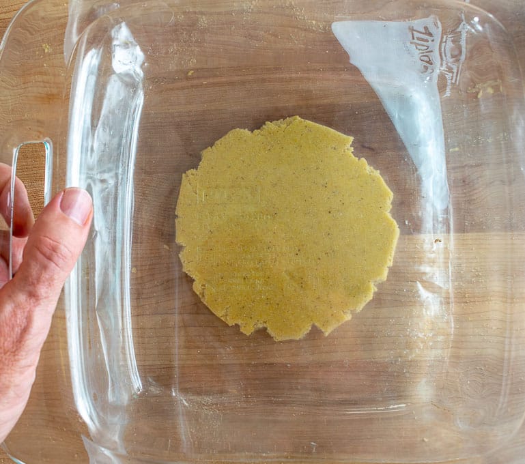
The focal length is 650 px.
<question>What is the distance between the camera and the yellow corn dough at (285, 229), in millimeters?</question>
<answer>I'd say 370 mm.</answer>
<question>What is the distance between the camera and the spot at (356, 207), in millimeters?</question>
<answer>I'd say 371 mm.</answer>
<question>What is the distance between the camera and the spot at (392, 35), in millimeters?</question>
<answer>I'd say 374 mm.</answer>
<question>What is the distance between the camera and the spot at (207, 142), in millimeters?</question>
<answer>I'd say 378 mm.</answer>
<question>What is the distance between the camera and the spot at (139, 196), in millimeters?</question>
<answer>I'd say 383 mm.</answer>
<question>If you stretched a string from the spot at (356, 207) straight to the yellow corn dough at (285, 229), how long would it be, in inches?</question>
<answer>Best guess: 1.7 in.</answer>
